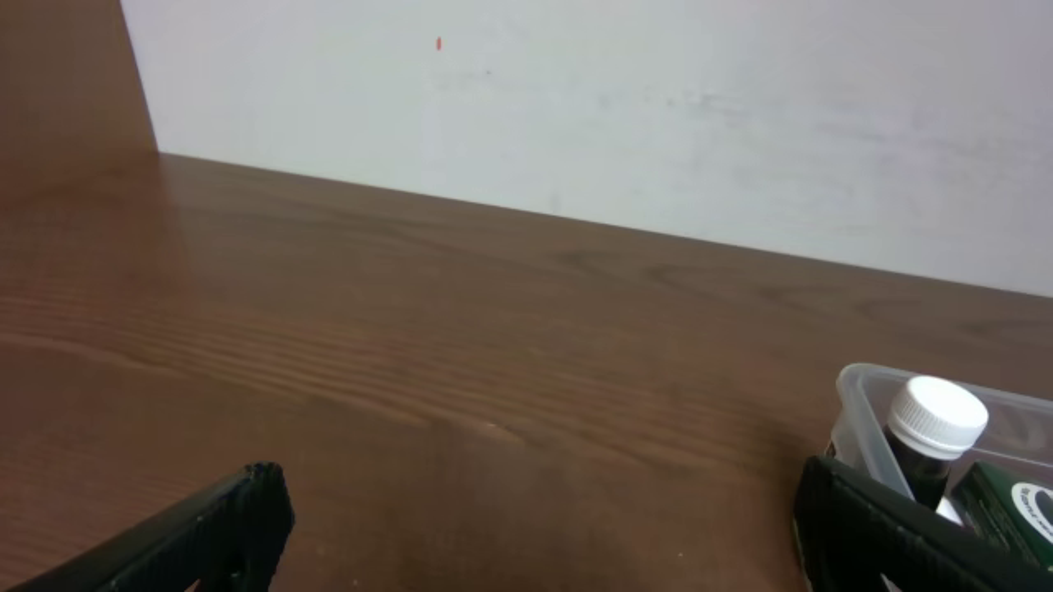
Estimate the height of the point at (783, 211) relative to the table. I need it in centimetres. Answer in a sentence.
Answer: It's 5.0 centimeters up.
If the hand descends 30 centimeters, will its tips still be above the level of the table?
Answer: no
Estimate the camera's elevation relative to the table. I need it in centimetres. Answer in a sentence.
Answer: It's 24.3 centimeters up.
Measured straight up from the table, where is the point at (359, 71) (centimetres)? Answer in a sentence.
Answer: It's 13.1 centimeters up.
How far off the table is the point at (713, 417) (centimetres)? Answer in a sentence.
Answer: It's 0.0 centimeters up.
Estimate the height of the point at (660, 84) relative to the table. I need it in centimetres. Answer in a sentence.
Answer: It's 16.1 centimeters up.
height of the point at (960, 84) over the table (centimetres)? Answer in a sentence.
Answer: Its height is 19.8 centimeters.
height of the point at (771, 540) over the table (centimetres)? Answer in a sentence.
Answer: Its height is 0.0 centimeters.
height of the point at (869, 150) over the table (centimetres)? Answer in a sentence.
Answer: Its height is 12.8 centimeters.
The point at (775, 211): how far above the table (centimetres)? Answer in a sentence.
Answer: Its height is 4.9 centimeters.
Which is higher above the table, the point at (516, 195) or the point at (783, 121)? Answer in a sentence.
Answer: The point at (783, 121) is higher.
